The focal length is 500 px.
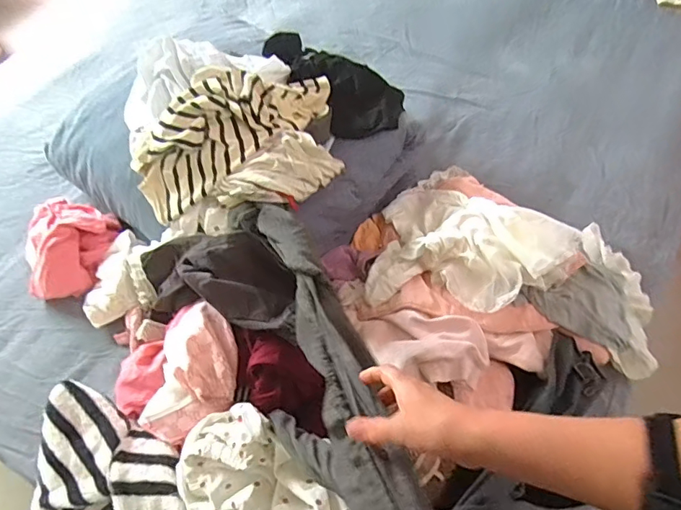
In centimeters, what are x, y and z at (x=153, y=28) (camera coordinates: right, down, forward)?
(-60.7, -73.6, 161.0)

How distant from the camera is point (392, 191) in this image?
110.1cm

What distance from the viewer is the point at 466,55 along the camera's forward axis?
1398 millimetres

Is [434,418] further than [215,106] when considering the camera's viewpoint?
No

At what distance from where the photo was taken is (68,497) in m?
0.798

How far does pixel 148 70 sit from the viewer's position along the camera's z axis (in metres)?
0.996

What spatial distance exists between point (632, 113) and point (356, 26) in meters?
0.800

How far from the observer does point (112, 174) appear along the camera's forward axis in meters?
1.071

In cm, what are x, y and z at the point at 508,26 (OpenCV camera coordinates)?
(49.2, -66.9, 144.9)

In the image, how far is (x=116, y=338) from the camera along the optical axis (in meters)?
1.007

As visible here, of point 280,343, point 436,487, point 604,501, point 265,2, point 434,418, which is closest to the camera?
point 604,501

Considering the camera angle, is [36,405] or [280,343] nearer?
[280,343]

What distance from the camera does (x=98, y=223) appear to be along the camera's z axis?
1.099 meters

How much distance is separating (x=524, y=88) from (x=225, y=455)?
113.3 cm

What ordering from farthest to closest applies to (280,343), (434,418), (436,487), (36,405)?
(36,405)
(280,343)
(436,487)
(434,418)

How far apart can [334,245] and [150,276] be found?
1.265ft

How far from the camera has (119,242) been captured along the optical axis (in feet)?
3.584

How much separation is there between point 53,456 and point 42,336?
1.052ft

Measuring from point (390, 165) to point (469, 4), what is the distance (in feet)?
2.619

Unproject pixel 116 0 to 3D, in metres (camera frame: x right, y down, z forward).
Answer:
(-1.064, -1.212, 2.359)

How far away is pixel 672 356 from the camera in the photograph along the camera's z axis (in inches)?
65.64

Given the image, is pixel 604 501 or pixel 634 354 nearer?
pixel 604 501

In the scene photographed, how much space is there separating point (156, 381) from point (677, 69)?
4.879 ft
